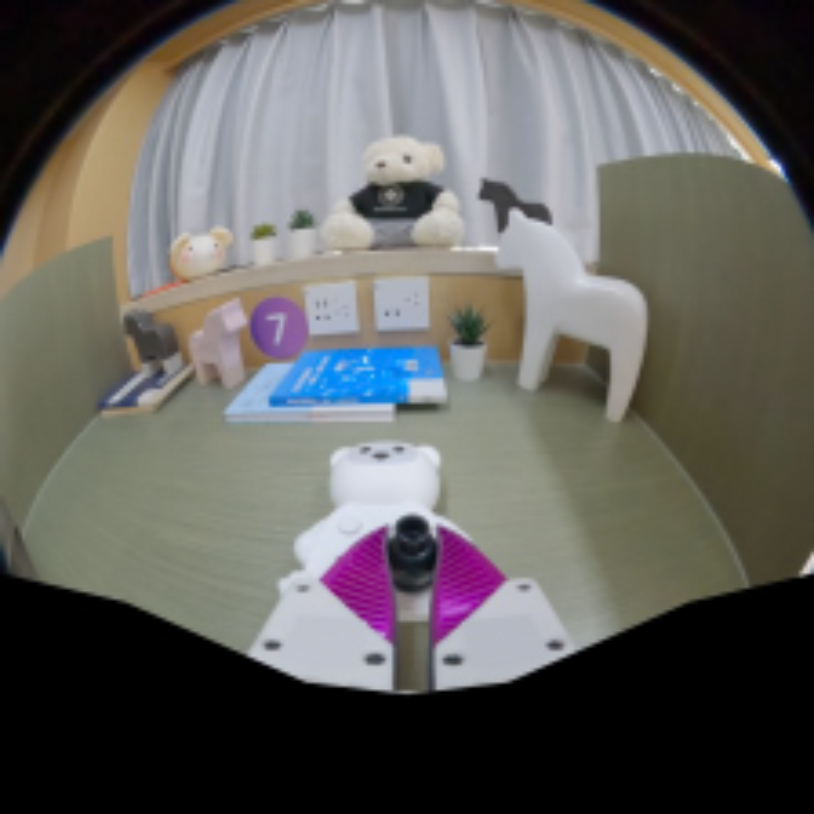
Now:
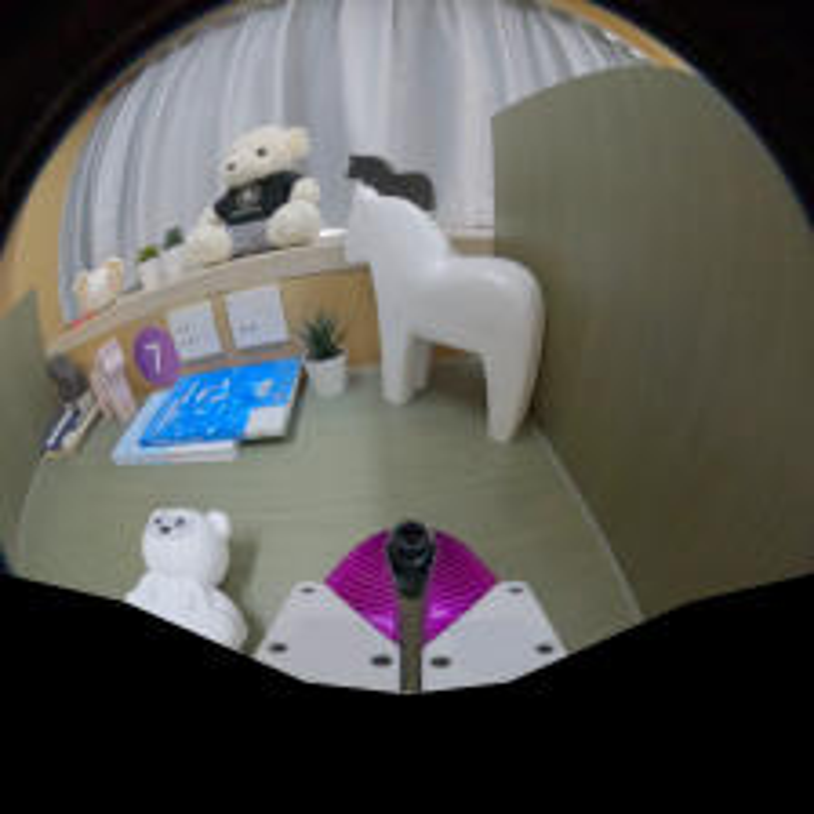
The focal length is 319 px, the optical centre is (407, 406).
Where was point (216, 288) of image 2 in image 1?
[364, 271]
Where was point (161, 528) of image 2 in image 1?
[374, 455]
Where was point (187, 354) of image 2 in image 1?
[319, 329]
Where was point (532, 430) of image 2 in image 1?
[633, 416]
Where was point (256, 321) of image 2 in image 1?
[401, 307]
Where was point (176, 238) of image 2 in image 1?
[307, 220]
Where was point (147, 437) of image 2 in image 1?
[281, 396]
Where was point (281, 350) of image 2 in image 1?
[418, 337]
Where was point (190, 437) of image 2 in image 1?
[343, 398]
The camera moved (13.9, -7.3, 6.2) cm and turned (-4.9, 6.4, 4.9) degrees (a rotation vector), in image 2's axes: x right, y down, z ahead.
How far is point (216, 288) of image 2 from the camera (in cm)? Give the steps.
Match in image 1: (364, 271)
Lens distortion: too large to triangulate
Estimated depth ~ 37.9 cm
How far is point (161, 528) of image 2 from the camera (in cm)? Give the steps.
Match in image 1: (374, 455)
Lens distortion: too large to triangulate
Estimated depth ~ 17.3 cm
